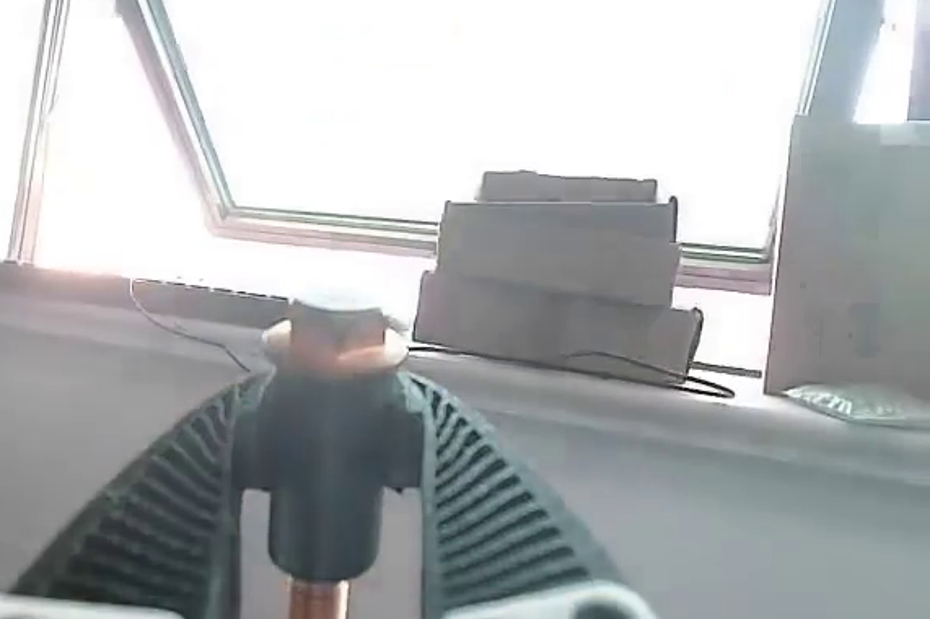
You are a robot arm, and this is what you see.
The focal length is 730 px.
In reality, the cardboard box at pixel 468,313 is 4.8 centimeters wide.
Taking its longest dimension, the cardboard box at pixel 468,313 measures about 18.1 centimeters.
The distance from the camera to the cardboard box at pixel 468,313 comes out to 49.9 centimeters.
